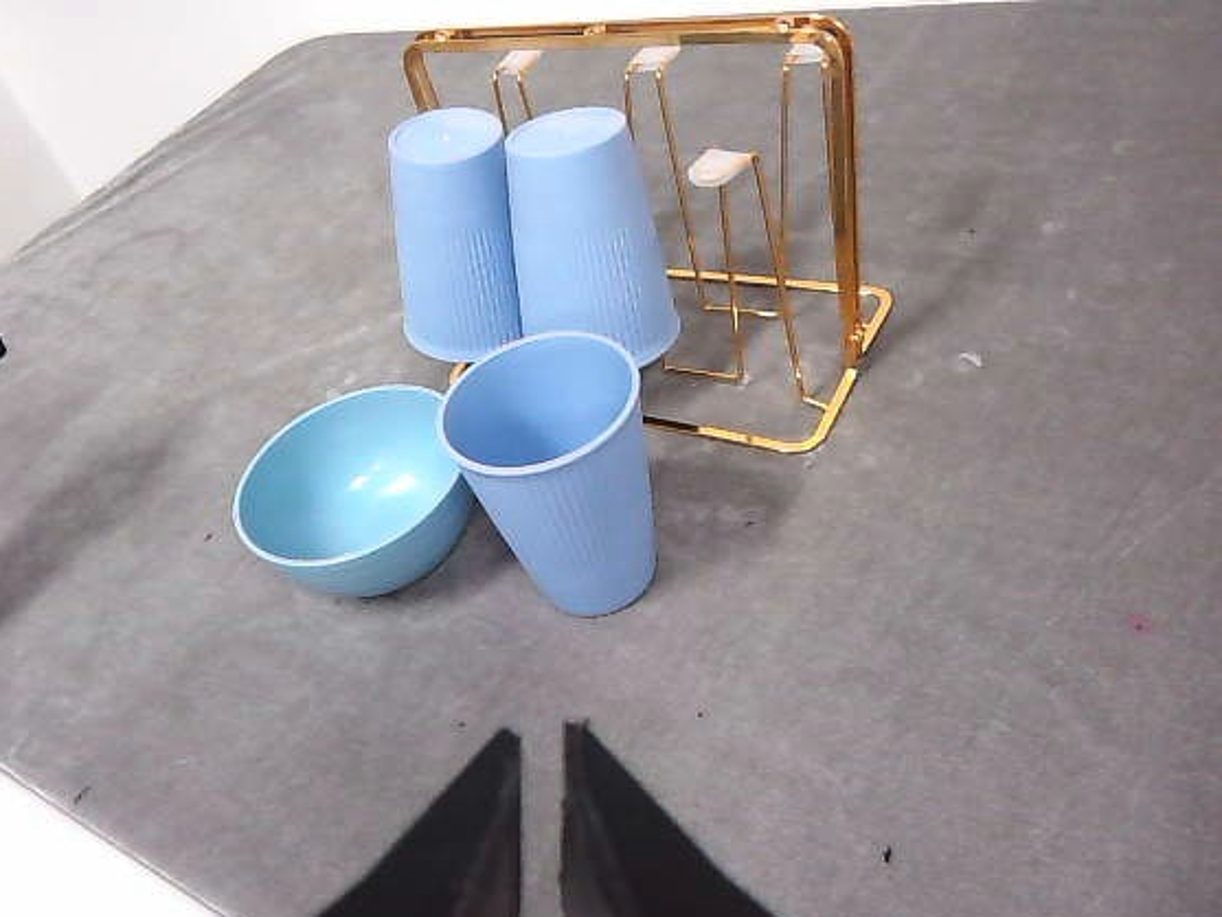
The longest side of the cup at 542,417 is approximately 0.121 meters.
